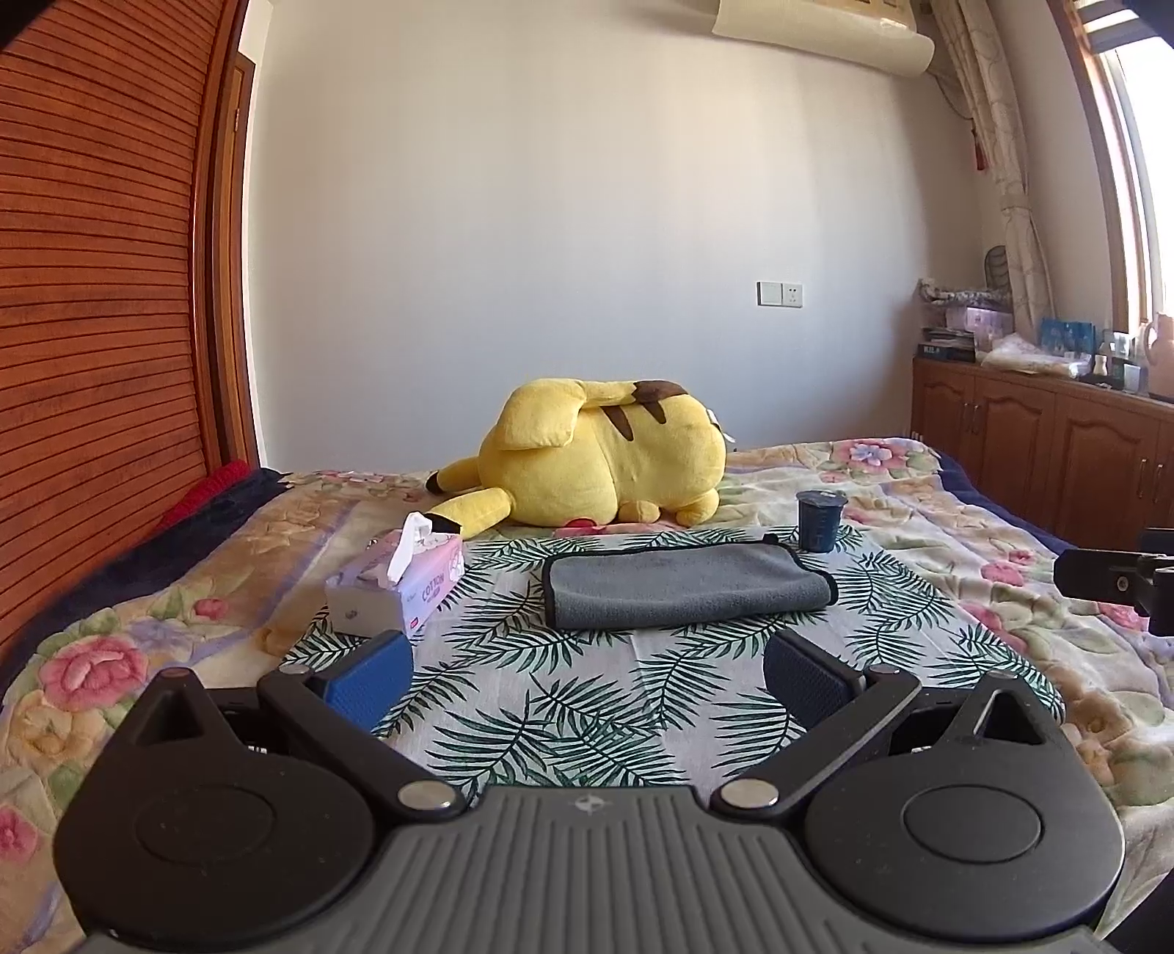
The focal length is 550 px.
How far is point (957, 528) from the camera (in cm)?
73.1
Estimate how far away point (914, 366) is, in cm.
175.1
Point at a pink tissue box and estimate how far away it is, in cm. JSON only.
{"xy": [360, 607], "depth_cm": 45.5}
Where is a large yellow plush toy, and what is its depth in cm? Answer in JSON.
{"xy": [601, 452], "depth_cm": 79.2}
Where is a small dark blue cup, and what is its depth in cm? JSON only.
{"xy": [821, 508], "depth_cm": 61.6}
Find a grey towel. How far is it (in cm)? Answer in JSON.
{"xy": [719, 581], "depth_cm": 54.8}
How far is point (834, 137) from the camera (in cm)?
148.4
